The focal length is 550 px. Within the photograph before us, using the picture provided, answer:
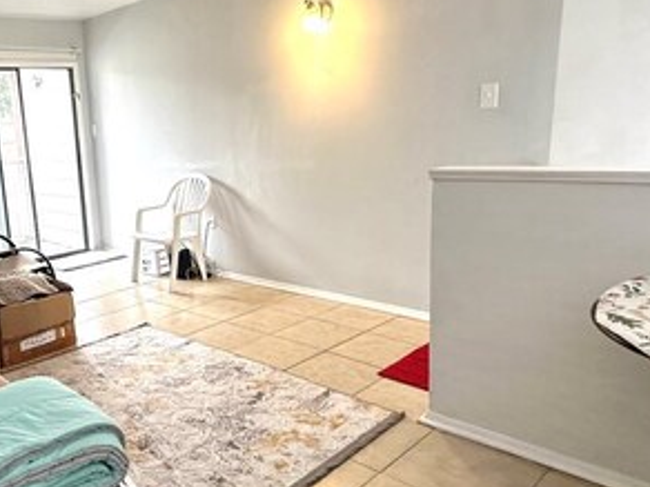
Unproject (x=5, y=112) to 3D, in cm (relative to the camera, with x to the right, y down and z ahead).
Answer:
(-307, -128, 474)

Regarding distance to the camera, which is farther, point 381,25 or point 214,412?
point 381,25

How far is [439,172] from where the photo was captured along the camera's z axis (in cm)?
227

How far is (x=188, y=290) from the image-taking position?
168 inches

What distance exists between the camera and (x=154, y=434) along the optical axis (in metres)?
2.20

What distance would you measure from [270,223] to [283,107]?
854mm

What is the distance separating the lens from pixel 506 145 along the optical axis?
3238mm

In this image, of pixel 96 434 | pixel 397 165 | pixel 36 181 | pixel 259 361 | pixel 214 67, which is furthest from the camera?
pixel 36 181

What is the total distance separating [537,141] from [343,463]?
1.91 m

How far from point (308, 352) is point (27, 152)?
12.2 feet

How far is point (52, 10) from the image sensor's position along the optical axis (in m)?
4.50

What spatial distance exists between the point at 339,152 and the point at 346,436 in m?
2.01

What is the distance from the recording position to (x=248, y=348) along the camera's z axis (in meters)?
3.16

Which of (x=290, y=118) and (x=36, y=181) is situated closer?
(x=290, y=118)

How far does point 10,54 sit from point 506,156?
4142 mm

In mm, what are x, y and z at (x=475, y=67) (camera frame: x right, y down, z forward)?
(711, -920, 3240)

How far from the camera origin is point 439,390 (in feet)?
8.01

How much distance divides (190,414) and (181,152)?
9.05 ft

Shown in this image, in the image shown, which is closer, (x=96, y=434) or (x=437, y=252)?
(x=96, y=434)

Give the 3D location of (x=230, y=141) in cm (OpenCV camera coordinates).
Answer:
(-77, -80, 427)

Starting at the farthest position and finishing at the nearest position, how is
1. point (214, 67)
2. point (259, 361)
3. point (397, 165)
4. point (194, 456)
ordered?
point (214, 67), point (397, 165), point (259, 361), point (194, 456)

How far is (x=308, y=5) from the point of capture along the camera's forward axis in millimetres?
3587

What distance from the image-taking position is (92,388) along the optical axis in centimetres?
255
